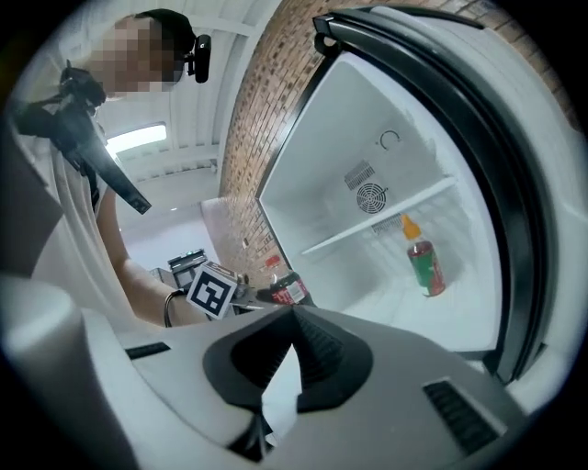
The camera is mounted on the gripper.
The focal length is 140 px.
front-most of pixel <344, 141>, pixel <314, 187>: pixel <344, 141>
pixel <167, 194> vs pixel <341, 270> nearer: pixel <341, 270>
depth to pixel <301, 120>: 7.5 inches
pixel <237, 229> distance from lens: 73.1 inches
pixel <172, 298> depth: 7.2 inches
